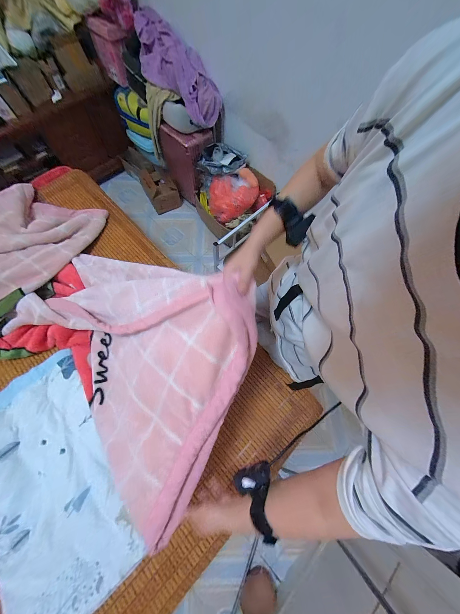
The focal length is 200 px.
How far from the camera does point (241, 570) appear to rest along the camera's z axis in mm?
975

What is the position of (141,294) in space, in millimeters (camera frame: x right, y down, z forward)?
(-268, -39, 617)

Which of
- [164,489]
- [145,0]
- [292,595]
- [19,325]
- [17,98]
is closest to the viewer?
[164,489]

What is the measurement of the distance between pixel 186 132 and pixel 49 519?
5.981 ft

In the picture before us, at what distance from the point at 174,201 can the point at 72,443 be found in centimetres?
168.2

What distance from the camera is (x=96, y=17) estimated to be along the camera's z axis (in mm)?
1134

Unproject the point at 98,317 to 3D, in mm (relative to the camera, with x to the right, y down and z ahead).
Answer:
(-451, 35, 694)

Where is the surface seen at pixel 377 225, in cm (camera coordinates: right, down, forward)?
(14.4, -7.9, 19.7)

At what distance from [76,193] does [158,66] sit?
33.98 inches

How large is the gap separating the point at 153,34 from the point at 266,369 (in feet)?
5.929

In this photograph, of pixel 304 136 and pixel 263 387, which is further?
pixel 304 136

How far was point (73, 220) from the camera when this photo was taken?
965 mm

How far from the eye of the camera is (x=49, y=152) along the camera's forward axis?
1512mm

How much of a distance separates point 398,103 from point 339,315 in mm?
205

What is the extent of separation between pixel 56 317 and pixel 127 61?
1.548 m

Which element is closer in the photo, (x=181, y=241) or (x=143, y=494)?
(x=143, y=494)

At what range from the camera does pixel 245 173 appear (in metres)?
1.320

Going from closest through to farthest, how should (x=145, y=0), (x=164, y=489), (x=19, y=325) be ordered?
(x=164, y=489) < (x=19, y=325) < (x=145, y=0)

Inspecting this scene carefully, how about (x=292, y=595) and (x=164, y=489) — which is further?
(x=292, y=595)

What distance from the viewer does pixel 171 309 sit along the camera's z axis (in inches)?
20.79

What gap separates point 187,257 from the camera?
1.560 metres

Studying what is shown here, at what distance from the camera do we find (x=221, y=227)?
1.425m

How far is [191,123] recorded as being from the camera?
1.191 metres
